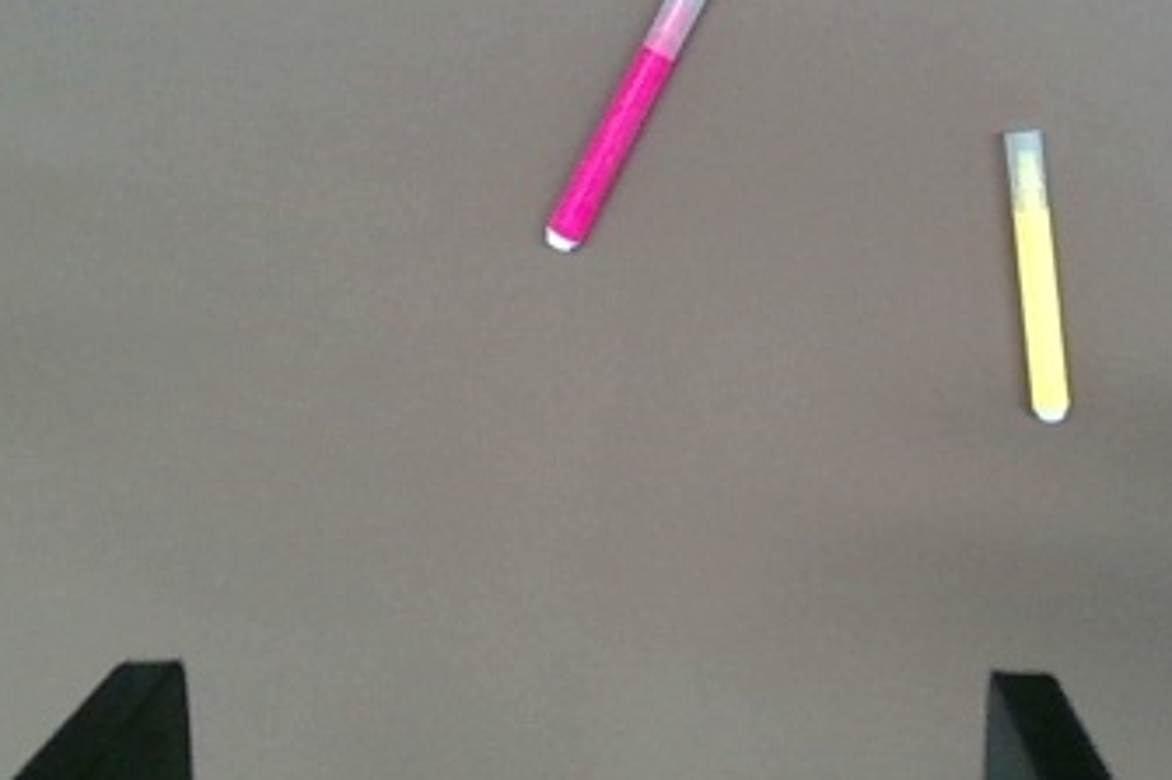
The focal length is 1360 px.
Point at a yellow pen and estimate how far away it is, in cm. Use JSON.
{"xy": [1026, 159], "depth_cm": 59.6}
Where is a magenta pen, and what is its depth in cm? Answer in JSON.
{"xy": [638, 89], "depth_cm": 59.5}
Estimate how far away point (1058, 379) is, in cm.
61.0
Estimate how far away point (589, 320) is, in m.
0.62
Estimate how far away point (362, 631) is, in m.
0.65
